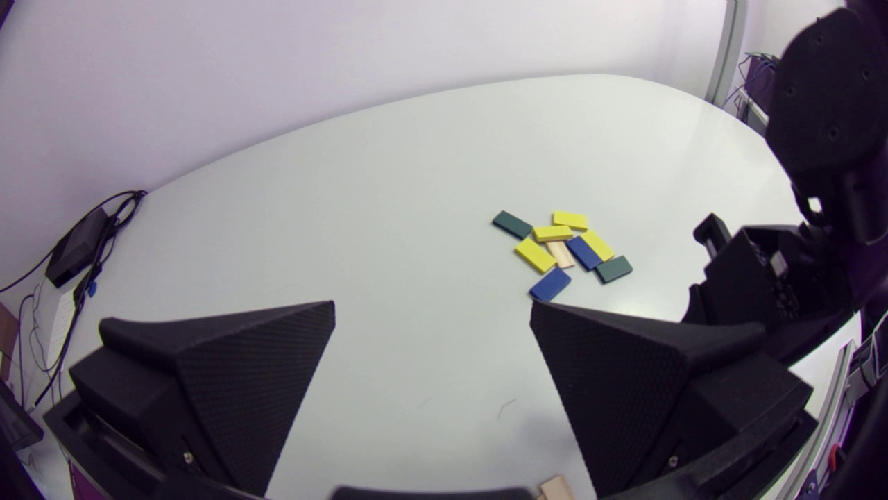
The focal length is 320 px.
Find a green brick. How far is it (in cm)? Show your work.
Pixel: (507, 221)
Opposite edges: (496, 216), (528, 234)
Size in the image = √((528 − 496)² + (234 − 216)²) = 37 px
True size ≈ 4.1 cm
Depth = focal length × true size ÷ size in the image = 320 × 4.1 ÷ 37 = 35.5 cm
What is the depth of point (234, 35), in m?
0.40
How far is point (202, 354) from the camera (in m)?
0.04
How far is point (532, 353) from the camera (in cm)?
24.6
